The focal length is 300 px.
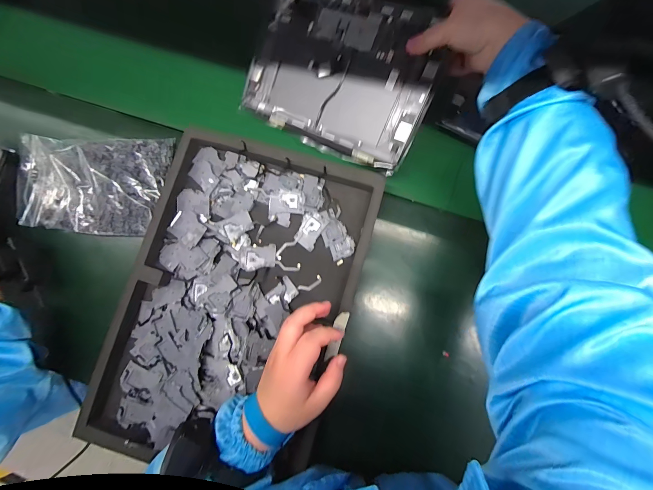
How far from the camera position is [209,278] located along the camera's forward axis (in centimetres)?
39.9

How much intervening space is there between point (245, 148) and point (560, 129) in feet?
1.114

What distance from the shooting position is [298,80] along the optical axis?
16.25 inches

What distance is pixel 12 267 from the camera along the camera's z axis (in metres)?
0.372

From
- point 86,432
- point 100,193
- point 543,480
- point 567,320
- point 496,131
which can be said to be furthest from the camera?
point 100,193

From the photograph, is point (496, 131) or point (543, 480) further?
point (496, 131)

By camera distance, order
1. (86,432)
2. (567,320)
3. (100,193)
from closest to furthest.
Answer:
(567,320)
(86,432)
(100,193)

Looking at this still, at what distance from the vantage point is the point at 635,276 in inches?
8.08

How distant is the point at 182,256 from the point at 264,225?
0.117 meters

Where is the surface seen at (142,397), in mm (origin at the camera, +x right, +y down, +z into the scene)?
(-234, 194, 381)

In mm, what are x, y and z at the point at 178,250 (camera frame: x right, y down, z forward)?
(-201, 8, 409)

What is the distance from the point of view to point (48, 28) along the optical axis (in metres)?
0.630

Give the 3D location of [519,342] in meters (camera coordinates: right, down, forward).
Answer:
(0.146, 0.073, 0.224)

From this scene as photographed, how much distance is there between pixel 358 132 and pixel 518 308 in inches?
10.78

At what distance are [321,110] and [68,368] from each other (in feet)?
1.969

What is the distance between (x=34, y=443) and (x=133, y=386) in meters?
1.088

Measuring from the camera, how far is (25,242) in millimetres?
399

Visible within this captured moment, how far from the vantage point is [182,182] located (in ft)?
1.373

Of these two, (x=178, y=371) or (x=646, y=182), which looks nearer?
(x=178, y=371)

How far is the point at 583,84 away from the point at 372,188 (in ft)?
0.723

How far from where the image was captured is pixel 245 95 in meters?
0.443

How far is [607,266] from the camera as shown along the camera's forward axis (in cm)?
21.3

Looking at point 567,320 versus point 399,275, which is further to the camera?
point 399,275
